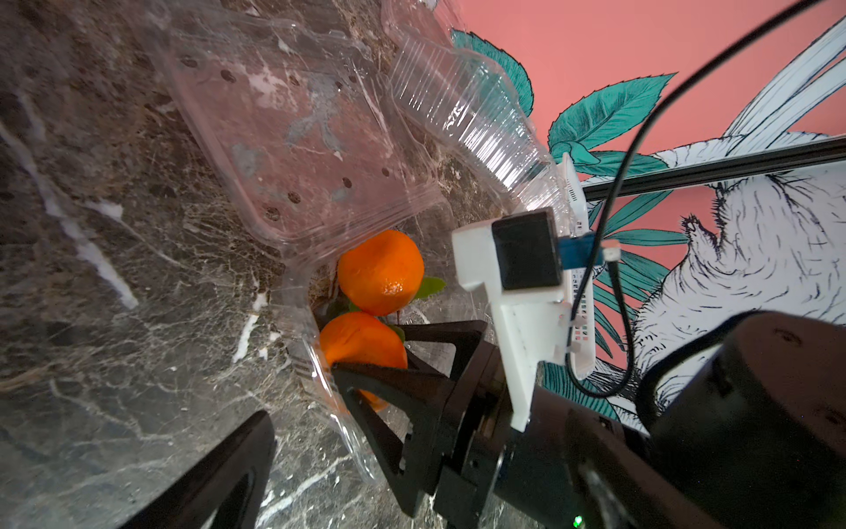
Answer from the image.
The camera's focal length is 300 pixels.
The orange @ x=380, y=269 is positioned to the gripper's left.
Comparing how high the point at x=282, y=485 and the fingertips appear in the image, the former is lower.
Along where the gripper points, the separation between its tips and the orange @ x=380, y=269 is 10 cm.
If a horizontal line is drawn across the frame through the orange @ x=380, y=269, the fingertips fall below it.
